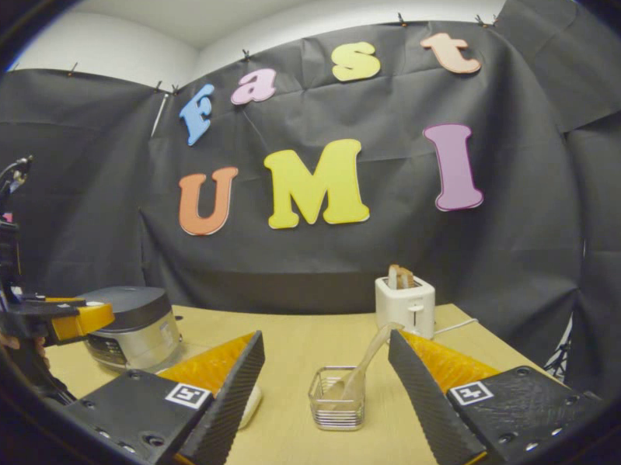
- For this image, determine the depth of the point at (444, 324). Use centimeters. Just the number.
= 60.6
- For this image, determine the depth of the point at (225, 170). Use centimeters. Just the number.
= 99.5
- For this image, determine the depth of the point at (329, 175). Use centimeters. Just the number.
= 82.7
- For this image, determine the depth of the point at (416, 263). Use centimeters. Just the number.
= 73.4
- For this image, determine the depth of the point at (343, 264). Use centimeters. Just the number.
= 80.5
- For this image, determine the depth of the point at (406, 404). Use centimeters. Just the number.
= 31.0
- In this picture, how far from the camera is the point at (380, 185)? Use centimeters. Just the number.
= 76.4
